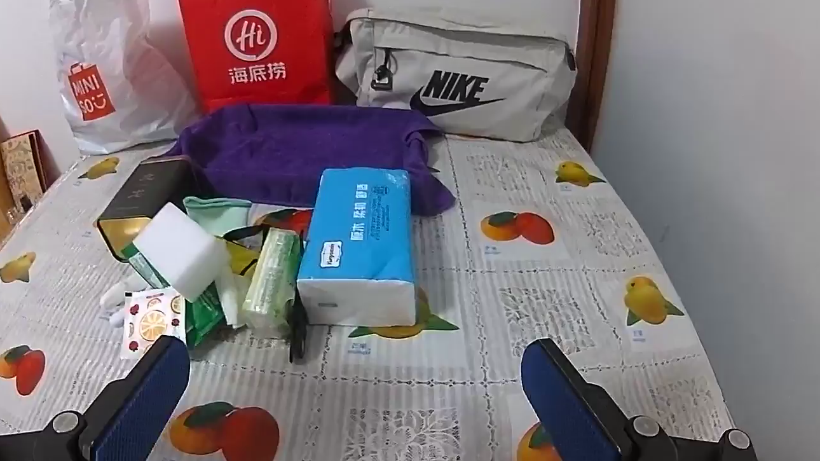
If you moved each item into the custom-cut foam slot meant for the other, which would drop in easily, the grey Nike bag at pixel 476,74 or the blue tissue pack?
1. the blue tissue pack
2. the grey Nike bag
1
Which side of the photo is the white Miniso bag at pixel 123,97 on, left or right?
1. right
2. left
2
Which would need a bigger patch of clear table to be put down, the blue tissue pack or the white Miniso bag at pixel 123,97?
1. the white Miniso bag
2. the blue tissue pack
1
